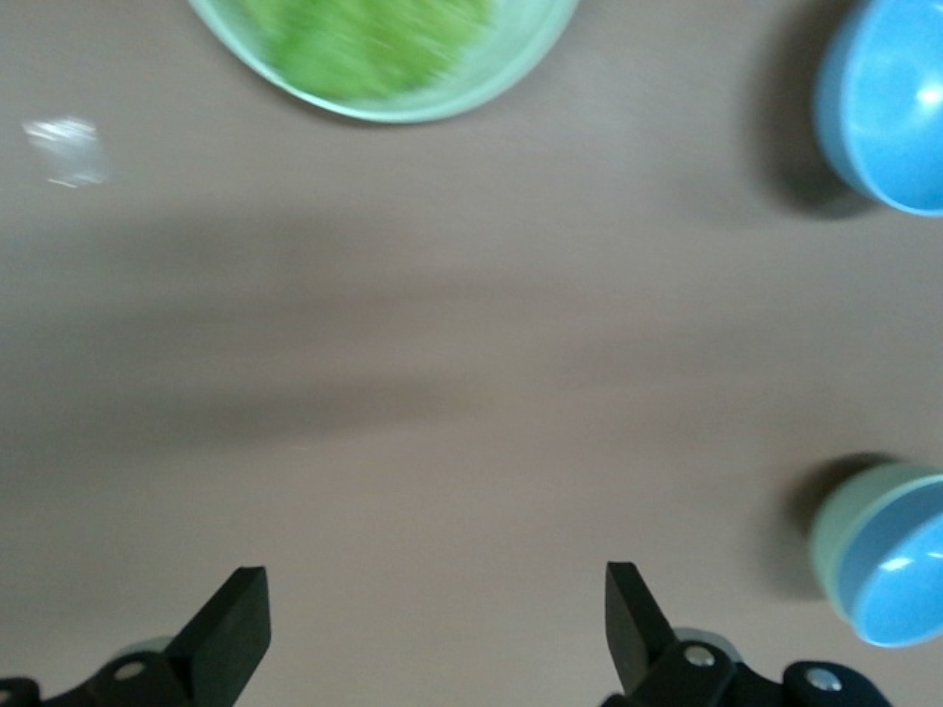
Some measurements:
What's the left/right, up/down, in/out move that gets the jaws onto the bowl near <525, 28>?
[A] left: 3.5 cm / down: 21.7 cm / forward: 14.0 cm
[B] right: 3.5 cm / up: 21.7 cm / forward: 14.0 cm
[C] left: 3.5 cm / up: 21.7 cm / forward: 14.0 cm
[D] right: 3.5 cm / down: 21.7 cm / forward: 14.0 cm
[B]
